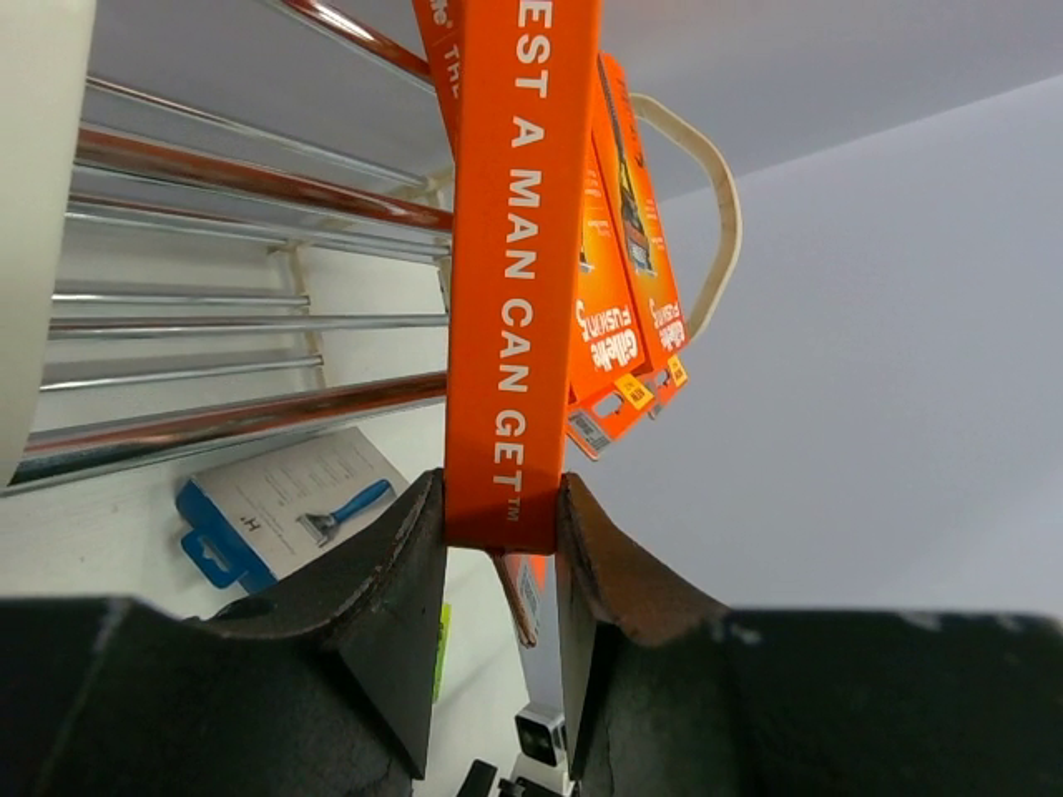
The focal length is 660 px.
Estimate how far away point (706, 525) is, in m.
0.826
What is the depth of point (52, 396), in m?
0.431
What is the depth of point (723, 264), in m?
0.448
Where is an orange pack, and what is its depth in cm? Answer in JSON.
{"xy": [529, 50], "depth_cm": 11.3}
